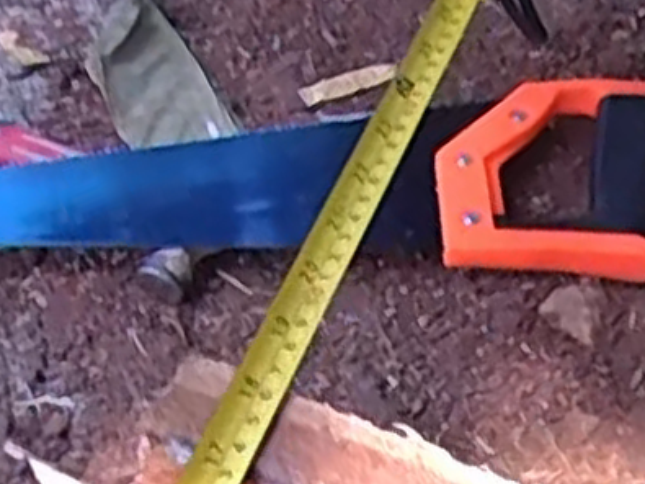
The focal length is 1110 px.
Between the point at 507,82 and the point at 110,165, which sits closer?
the point at 110,165

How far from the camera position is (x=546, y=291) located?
1.718ft

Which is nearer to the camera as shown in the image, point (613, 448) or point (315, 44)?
point (613, 448)

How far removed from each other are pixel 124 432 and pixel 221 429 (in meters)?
0.145

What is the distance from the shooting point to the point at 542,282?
1.726ft

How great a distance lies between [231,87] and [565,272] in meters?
0.226

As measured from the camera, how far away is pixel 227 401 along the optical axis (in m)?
0.363

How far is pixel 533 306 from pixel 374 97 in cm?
16.7

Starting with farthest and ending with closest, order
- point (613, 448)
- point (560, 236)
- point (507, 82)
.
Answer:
point (507, 82)
point (560, 236)
point (613, 448)

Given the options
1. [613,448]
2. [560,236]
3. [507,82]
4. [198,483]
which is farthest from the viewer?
[507,82]

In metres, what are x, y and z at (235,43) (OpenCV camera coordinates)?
(-0.053, -0.121, 0.667)

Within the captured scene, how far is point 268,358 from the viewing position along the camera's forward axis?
37.5 centimetres

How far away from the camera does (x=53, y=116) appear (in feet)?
2.076

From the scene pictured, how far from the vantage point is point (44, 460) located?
482 mm

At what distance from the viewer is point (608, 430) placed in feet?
1.547

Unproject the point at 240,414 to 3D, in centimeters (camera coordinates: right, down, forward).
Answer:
(-2.6, 5.5, 36.2)

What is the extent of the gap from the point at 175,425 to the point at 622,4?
436 millimetres

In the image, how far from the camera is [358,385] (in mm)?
497

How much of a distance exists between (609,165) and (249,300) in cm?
19.4

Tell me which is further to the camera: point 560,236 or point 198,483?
point 560,236

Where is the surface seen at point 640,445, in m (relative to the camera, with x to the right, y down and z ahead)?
(0.132, 0.084, 0.465)

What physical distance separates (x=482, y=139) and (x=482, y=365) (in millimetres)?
123

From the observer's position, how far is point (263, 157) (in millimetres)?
562
